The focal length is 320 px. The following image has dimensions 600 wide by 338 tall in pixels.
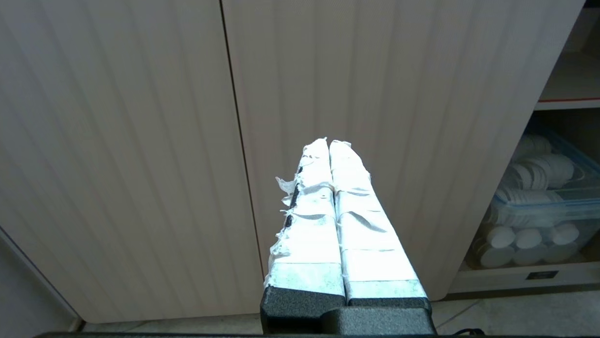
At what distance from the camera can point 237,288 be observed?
663mm

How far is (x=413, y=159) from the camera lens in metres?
0.481

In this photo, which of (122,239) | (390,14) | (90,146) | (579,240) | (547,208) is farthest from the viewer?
(579,240)

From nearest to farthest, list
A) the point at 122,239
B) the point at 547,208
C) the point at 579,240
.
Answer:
1. the point at 122,239
2. the point at 547,208
3. the point at 579,240

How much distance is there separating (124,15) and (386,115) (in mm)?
332

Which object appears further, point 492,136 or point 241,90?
point 492,136

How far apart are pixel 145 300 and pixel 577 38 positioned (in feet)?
3.919

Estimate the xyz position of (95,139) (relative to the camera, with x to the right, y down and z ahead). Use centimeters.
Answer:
(-27.6, -4.0, 42.6)

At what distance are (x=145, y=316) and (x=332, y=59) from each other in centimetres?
70.2

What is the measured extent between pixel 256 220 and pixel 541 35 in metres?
0.470

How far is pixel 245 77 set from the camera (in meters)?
0.385

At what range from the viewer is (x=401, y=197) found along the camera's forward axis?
1.737 ft

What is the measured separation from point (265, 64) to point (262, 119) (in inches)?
2.91

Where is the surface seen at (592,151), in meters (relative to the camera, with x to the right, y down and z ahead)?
(0.719, -0.044, 0.766)

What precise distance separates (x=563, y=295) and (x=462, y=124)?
685 mm

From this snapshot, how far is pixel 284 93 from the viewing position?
1.315ft

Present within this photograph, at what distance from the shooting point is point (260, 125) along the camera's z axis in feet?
1.399

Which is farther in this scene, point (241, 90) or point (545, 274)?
point (545, 274)

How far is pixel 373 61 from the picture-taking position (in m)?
0.385

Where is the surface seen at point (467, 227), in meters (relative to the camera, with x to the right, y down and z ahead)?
(0.312, 0.109, 0.587)

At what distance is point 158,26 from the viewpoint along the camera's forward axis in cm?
34.4

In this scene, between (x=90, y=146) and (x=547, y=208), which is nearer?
(x=90, y=146)

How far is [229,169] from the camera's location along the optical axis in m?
0.468
